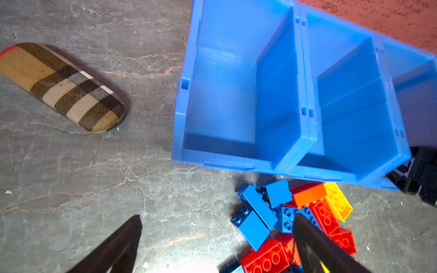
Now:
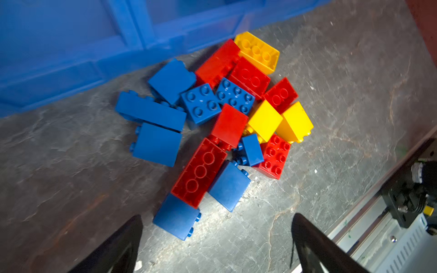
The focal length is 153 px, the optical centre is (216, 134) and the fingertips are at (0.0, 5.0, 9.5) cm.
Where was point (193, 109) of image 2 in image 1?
[285, 222]
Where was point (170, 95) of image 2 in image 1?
[273, 202]
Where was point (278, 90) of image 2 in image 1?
[341, 238]
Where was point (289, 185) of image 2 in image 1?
out of view
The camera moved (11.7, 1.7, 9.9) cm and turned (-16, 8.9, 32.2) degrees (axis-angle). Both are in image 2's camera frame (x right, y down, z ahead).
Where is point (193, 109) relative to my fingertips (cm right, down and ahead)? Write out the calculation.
In image 1: (285, 222)
Lens distortion: small
With the camera's turn undone = (285, 222) rotated by (16, -8.9, -32.2) degrees = (275, 134)
Parallax in x = 275 − 193 = 82 px
Pixels from centre = 275 − 216 = 59 px
Depth = (focal length × move right − pixels from centre × move ahead) ÷ parallax = (153 × 11.7 − 59 × 9.9) ÷ 82 = (1790.1 − 584.1) ÷ 82 = 1206 ÷ 82 = 14.7 cm
Right of the camera = (x − centre x) × depth ÷ focal length = (193 − 216) × 14.7 ÷ 153 = -2.2 cm
Down from the camera = (y − centre y) × depth ÷ focal length = (109 − 134) × 14.7 ÷ 153 = -2.4 cm
Offset = (right, down, depth) − fingertips = (-2.2, -2.4, 14.7) − (0.0, 5.0, 9.5) = (-2.2, -7.4, 5.2) cm
Would the fingertips close on that exact spot? no
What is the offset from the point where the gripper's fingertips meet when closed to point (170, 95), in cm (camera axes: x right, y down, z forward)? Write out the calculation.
In image 1: (273, 202)
Lens distortion: small
With the camera's turn undone = (273, 202) rotated by (16, -8.9, -32.2) degrees = (259, 126)
Parallax in x = 259 − 170 = 89 px
Pixels from centre = 259 − 216 = 43 px
Depth = (focal length × move right − pixels from centre × move ahead) ÷ parallax = (153 × 11.7 − 43 × 9.9) ÷ 89 = (1790.1 − 425.7) ÷ 89 = 1364.4 ÷ 89 = 15.3 cm
Right of the camera ≈ -4.7 cm
Down from the camera ≈ -3.7 cm
Offset = (right, down, depth) − fingertips = (-4.7, -3.7, 15.3) − (0.0, 5.0, 9.5) = (-4.7, -8.7, 5.8) cm
Would the fingertips close on that exact spot? no
